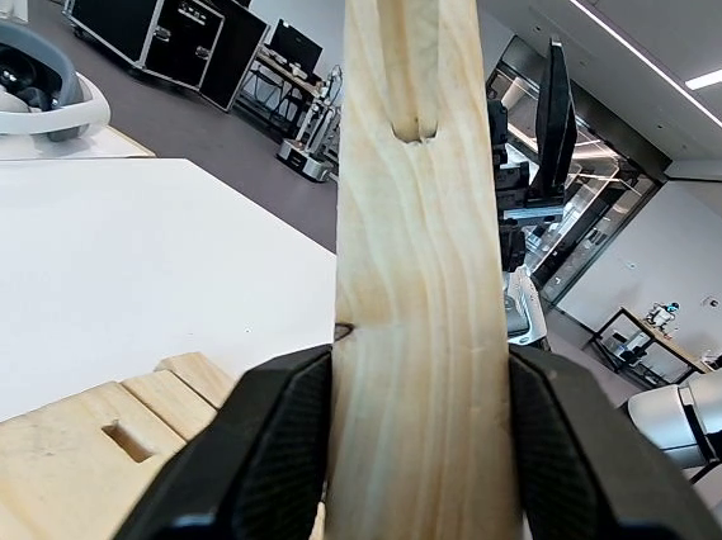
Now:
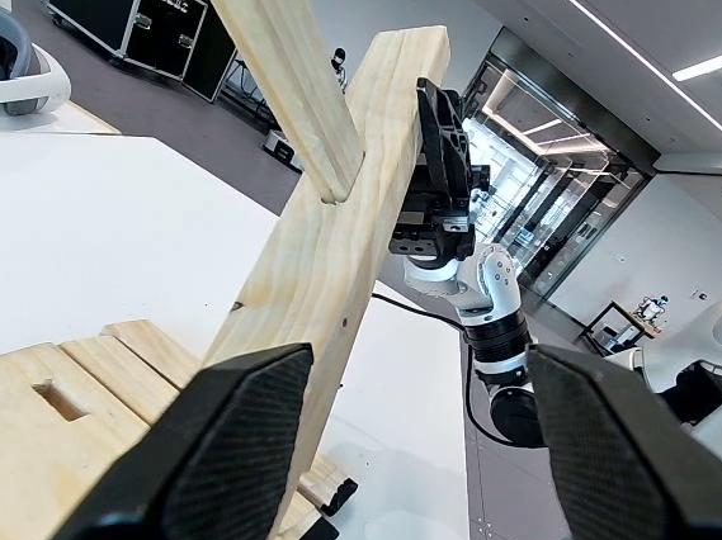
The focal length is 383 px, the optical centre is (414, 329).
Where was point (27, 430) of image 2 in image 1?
[101, 474]
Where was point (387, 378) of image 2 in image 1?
hidden
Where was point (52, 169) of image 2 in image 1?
[95, 196]
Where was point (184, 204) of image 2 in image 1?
[219, 227]
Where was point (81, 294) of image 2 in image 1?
[134, 326]
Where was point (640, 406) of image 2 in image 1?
on the gripper
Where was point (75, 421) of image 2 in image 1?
[143, 462]
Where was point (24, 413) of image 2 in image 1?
[97, 457]
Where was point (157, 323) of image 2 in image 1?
[205, 353]
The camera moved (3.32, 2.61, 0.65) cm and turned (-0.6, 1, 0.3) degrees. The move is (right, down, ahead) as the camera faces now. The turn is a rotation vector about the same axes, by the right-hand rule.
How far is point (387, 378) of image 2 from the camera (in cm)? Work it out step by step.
Same point in image 1: hidden, so can't triangulate
Depth by eye ≈ 51.1 cm
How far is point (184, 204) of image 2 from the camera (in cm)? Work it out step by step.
Same point in image 1: (219, 227)
Lens distortion: small
Without the rotation = (219, 227) rotated by (0.6, -1, -0.3) degrees = (209, 223)
Parallax in x = 209 - 184 = 25 px
Pixels from centre = 209 - 414 = -205 px
Depth = (focal length * move right - pixels from centre * move ahead) / parallax = (383 * 3.32 - (-205) * 0.65) / 25 = (1271.56 - (-133.25)) / 25 = 1404.81 / 25 = 56.2 cm
